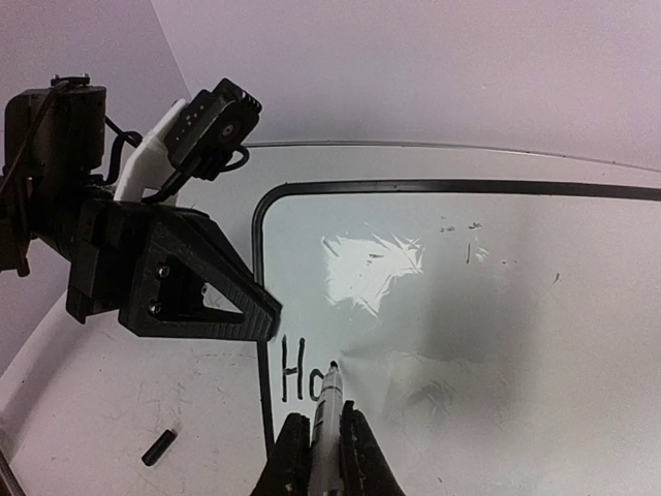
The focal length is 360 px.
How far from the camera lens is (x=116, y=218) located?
151 millimetres

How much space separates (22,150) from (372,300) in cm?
22.0

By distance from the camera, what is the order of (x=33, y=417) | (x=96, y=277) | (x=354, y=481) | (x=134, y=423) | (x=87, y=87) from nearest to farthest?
(x=354, y=481), (x=96, y=277), (x=87, y=87), (x=134, y=423), (x=33, y=417)

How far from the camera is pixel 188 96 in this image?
2.415 feet

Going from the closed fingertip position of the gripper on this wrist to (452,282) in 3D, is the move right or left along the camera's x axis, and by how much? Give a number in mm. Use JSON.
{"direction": "right", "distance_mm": 51}

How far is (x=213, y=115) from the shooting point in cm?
16.2

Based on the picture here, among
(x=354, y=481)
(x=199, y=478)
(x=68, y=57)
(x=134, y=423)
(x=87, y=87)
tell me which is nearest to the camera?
(x=354, y=481)

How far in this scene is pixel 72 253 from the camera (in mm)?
152

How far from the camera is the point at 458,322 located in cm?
14.2

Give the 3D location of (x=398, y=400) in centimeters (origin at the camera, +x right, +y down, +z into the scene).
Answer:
(3.6, 7.1, 15.5)

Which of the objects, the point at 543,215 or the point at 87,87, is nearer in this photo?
the point at 543,215

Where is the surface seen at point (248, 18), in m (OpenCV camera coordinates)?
(-0.133, -0.415, 0.538)

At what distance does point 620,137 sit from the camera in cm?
39.6

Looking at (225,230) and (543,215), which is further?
(225,230)

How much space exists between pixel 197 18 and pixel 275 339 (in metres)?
0.681

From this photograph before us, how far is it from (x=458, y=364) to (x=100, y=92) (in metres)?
0.254

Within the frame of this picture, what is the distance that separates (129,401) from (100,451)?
6.7cm

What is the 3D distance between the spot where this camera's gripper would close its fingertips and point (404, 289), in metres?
0.071

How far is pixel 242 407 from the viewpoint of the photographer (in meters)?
0.297

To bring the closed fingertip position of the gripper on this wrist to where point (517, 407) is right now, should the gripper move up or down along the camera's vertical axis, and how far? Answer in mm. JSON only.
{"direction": "down", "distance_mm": 23}

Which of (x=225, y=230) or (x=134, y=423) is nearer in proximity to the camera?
(x=134, y=423)

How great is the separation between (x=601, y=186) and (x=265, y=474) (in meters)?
0.157

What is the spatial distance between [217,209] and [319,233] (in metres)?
0.450

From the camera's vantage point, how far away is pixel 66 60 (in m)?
0.458

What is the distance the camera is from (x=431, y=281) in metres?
0.143

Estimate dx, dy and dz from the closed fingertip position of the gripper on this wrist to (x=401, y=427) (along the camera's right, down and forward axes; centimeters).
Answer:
(3.6, 3.6, 6.3)

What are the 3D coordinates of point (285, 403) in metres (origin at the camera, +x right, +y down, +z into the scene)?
(-0.019, 0.080, 0.173)
